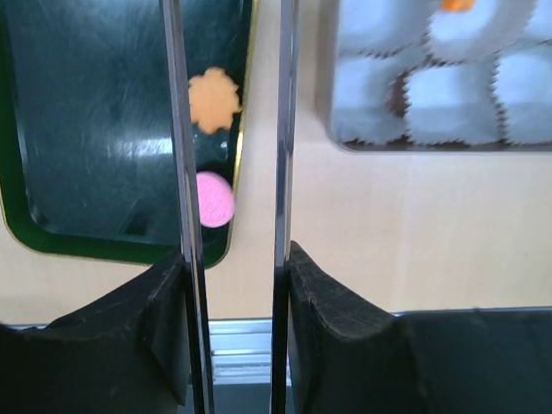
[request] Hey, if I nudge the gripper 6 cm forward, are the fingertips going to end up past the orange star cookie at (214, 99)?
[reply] no
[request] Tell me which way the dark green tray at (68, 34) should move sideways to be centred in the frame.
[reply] right
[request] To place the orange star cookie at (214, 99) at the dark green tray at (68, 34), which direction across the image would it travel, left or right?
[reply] left
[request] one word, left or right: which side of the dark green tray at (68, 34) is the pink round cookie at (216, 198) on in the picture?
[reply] right
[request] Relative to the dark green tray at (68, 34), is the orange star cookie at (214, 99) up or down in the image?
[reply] down
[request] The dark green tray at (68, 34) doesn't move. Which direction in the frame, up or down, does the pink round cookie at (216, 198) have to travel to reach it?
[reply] up
